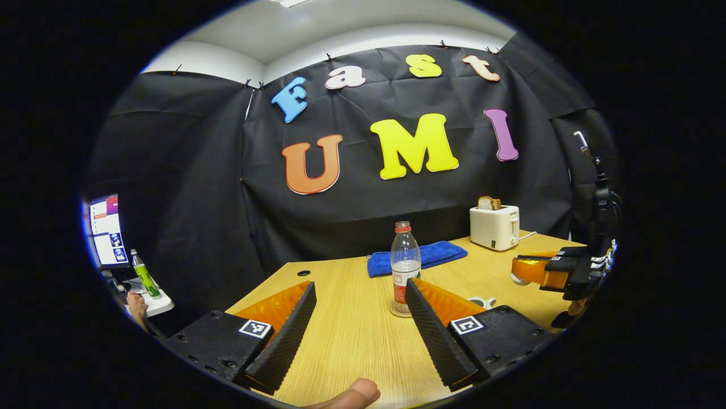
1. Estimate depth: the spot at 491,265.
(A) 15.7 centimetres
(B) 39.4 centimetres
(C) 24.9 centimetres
B
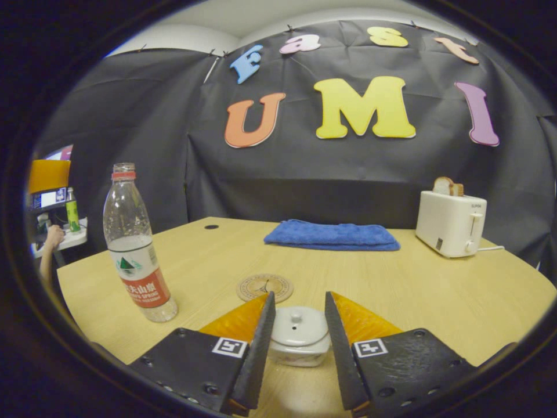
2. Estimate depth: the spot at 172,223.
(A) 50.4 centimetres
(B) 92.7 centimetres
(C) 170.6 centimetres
B
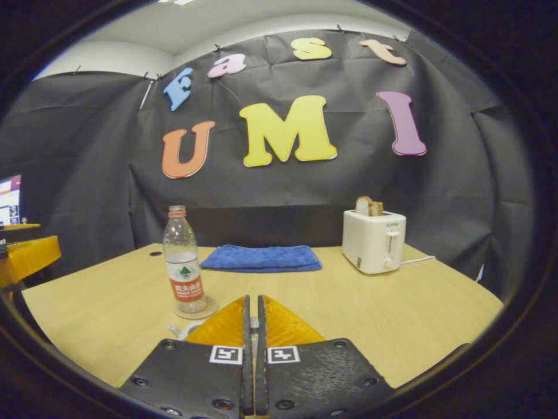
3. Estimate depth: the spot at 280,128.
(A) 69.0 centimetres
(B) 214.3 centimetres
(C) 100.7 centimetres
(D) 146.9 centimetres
A
